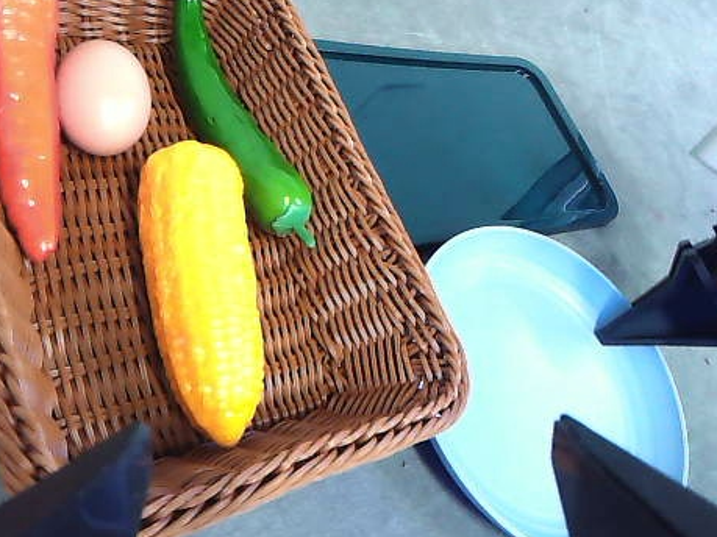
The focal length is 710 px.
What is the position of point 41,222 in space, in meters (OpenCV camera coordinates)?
(-0.132, -0.019, 0.295)

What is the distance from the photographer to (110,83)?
32.5 cm

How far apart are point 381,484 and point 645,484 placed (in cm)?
26.8

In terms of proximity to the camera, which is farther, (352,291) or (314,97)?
(314,97)

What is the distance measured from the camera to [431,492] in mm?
362

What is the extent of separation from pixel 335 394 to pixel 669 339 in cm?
22.5

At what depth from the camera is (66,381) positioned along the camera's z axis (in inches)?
11.34

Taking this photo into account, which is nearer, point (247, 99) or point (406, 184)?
point (247, 99)

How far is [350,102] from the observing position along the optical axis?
0.483 m

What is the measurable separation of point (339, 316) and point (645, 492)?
26.8 cm

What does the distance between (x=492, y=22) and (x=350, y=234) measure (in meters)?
0.369

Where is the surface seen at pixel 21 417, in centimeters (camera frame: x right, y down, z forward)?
(-10.6, 4.7, 22.3)

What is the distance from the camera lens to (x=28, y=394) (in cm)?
23.1

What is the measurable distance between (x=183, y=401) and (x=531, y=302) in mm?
264

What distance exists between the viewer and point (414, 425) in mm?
300

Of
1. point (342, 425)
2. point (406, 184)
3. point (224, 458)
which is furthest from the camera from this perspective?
point (406, 184)

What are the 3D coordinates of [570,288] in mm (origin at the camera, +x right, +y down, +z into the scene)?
(144, 13, 483)

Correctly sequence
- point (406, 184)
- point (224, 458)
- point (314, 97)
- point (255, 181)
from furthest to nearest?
point (406, 184), point (314, 97), point (255, 181), point (224, 458)

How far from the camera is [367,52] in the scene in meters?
0.513

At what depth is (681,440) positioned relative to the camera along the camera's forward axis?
44.0 cm

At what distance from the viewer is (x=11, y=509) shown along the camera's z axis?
0.297ft

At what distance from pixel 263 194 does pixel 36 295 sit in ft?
0.368

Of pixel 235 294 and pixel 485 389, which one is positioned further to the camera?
pixel 485 389
